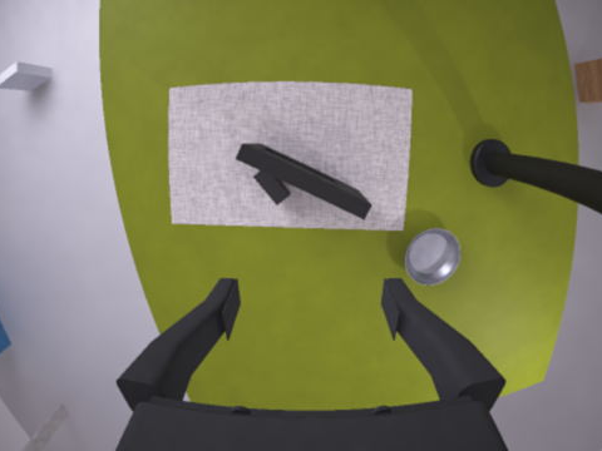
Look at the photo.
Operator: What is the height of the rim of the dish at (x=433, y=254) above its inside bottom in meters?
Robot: 0.02 m
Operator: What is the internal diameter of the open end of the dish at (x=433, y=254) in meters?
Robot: 0.11 m
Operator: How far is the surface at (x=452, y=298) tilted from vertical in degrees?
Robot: 90 deg
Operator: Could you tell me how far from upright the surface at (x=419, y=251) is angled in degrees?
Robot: 89 deg
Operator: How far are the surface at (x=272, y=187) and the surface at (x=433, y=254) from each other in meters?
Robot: 0.32 m
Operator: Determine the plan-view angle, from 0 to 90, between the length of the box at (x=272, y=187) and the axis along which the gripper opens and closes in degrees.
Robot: 51 deg
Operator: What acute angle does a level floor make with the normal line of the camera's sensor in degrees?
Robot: 75 deg
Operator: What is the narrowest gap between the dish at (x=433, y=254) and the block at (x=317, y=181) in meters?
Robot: 0.12 m
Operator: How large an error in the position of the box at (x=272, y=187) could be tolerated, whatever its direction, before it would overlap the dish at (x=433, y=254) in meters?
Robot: 0.23 m
